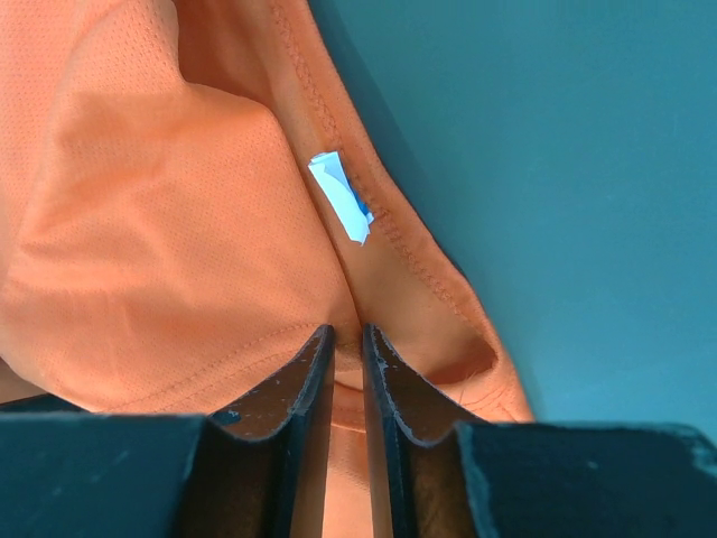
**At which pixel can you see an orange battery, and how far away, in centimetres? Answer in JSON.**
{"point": null, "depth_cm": null}

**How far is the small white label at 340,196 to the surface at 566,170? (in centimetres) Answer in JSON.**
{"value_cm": 6.2}

